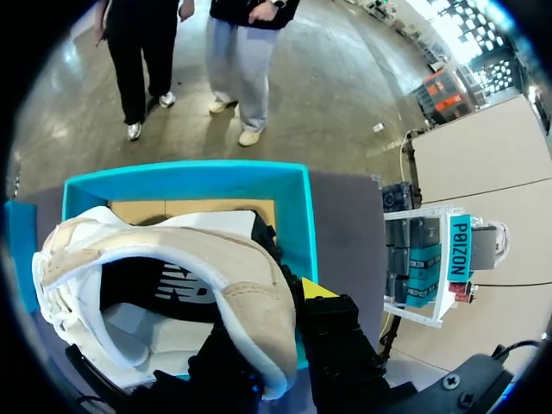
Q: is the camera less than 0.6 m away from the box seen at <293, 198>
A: yes
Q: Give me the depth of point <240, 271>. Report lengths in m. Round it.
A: 0.08
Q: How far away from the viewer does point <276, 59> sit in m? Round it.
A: 1.36
